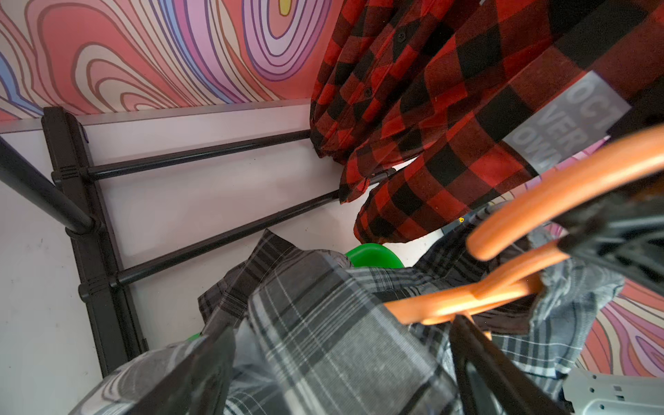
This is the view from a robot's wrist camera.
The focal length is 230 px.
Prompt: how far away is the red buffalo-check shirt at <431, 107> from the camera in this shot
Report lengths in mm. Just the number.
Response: 294

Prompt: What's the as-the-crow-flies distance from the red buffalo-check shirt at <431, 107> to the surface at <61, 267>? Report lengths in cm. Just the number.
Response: 51.7

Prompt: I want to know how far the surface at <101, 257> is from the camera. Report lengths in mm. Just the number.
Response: 296

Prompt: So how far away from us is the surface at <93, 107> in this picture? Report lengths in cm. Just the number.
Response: 41.1

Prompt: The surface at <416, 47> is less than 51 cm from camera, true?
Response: Yep

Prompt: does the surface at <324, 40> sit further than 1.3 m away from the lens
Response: Nope

